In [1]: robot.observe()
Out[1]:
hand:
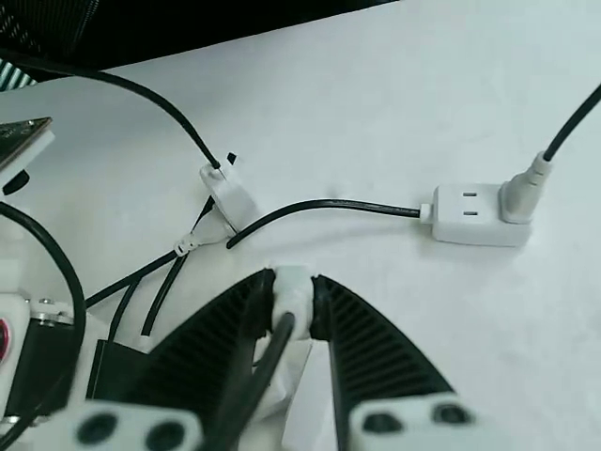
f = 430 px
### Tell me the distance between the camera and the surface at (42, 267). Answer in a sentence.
From the lens, the surface at (42, 267) is about 0.302 m away.

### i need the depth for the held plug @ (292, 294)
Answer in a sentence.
The camera sees the held plug @ (292, 294) at a depth of 0.123 m.

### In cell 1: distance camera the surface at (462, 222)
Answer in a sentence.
The range from the camera to the surface at (462, 222) is 0.232 m.

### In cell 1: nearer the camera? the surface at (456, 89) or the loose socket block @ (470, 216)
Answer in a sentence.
Of the loose socket block @ (470, 216) and the surface at (456, 89), the one nearer the lens is the loose socket block @ (470, 216).

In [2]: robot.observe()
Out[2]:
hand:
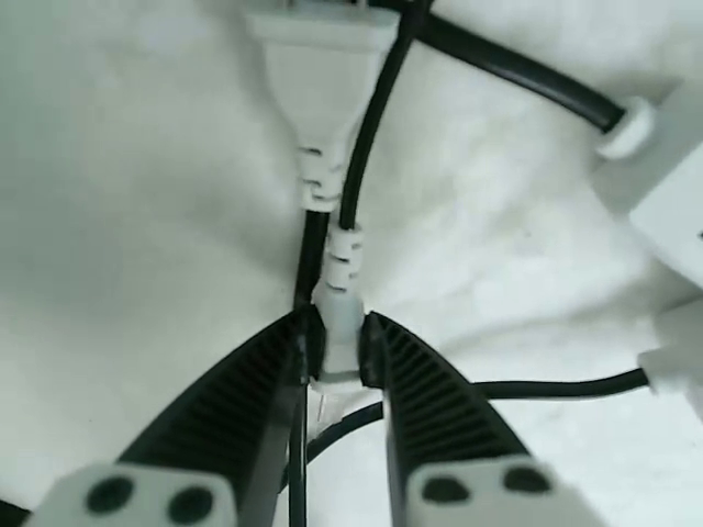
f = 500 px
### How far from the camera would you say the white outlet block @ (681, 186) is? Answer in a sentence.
Measured from the camera, the white outlet block @ (681, 186) is 0.091 m away.

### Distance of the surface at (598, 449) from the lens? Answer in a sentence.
Seen from the camera, the surface at (598, 449) lies at a depth of 0.163 m.

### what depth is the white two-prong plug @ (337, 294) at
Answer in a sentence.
The z-distance from the camera to the white two-prong plug @ (337, 294) is 0.118 m.

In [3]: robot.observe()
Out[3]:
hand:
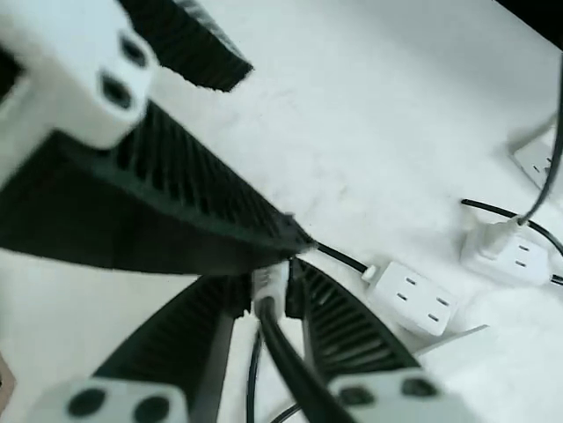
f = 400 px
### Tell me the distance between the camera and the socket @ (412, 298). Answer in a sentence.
Measured from the camera, the socket @ (412, 298) is 0.243 m away.

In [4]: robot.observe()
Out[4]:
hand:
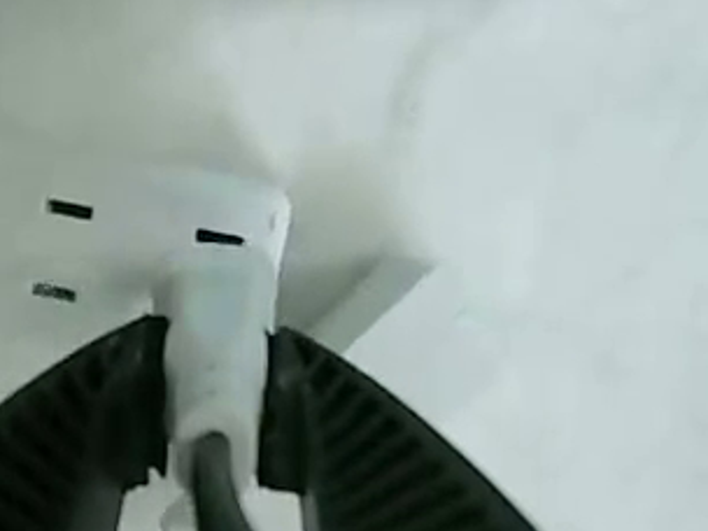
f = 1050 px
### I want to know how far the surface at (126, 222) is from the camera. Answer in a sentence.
The surface at (126, 222) lies at roughly 0.152 m from the camera.

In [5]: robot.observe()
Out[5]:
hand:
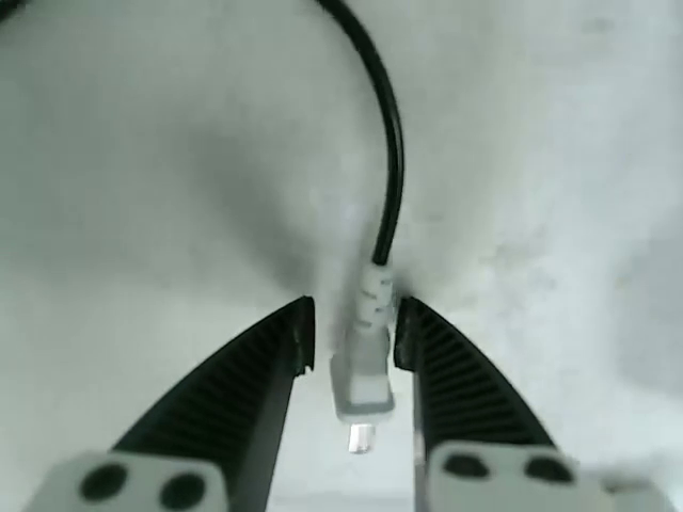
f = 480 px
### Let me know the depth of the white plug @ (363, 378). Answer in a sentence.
The estimated depth of the white plug @ (363, 378) from the camera is 0.122 m.

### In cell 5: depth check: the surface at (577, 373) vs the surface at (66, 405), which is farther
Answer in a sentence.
Given the surface at (577, 373) and the surface at (66, 405), the farther one from the lens is the surface at (66, 405).

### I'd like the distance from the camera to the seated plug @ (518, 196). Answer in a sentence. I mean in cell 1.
Along the camera's viewing axis, the seated plug @ (518, 196) is 0.211 m out.

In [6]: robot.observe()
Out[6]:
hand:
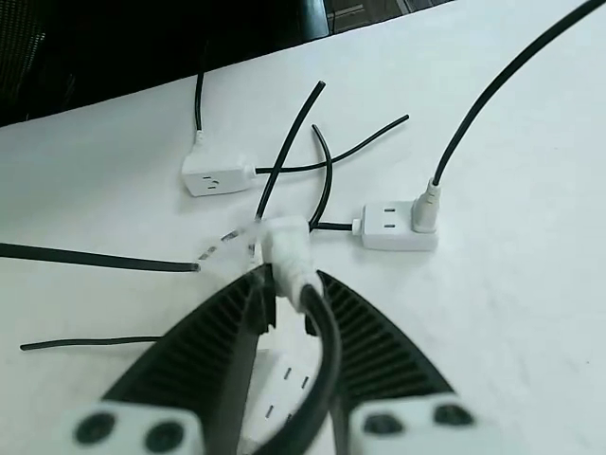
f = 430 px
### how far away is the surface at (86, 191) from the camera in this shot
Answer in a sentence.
The estimated depth of the surface at (86, 191) from the camera is 0.387 m.

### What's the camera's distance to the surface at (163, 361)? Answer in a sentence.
The surface at (163, 361) is at a depth of 0.092 m.

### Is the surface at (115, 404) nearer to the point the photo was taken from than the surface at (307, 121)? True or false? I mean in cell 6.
True.

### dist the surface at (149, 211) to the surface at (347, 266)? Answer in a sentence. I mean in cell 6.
The 3D distance between the surface at (149, 211) and the surface at (347, 266) comes to 0.174 m.

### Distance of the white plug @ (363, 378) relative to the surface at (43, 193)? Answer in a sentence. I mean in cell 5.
distance from the surface at (43, 193) to the white plug @ (363, 378) is roughly 0.090 m

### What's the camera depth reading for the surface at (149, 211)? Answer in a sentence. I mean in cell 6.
The photo places the surface at (149, 211) at a depth of 0.356 m.

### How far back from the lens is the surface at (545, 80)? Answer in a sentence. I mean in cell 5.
The surface at (545, 80) sits 0.096 m from the camera.

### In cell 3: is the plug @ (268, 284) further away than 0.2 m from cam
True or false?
False.

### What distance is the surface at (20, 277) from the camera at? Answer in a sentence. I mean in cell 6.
The estimated depth of the surface at (20, 277) from the camera is 0.356 m.

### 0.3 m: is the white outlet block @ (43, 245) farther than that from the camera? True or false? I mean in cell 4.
False.

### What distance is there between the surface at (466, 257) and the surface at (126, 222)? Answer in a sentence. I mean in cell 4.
A string stretched from the surface at (466, 257) to the surface at (126, 222) would measure 0.056 m.

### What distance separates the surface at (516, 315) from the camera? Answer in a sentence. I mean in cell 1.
Relative to the camera, the surface at (516, 315) sits at a depth of 0.212 m.

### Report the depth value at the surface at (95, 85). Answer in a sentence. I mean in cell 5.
The surface at (95, 85) sits 0.102 m from the camera.

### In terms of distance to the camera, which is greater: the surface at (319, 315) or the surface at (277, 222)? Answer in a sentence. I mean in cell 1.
Between the surface at (319, 315) and the surface at (277, 222), the one lying at greater depth is the surface at (277, 222).

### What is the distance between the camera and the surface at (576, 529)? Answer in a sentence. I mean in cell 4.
The distance from the camera to the surface at (576, 529) is 0.185 m.

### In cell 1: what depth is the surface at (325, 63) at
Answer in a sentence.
The z-distance from the camera to the surface at (325, 63) is 0.338 m.

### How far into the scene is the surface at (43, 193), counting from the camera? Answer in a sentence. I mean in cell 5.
The range from the camera to the surface at (43, 193) is 0.117 m.

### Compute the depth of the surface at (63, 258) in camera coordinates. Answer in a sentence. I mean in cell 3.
The surface at (63, 258) has a depth from the camera of 0.064 m.

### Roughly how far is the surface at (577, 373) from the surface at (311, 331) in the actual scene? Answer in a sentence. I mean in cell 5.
distance from the surface at (577, 373) to the surface at (311, 331) is roughly 0.076 m

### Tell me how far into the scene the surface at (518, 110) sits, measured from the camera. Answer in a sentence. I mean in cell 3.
The photo places the surface at (518, 110) at a depth of 0.352 m.

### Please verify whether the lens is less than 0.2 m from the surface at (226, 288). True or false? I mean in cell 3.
True.

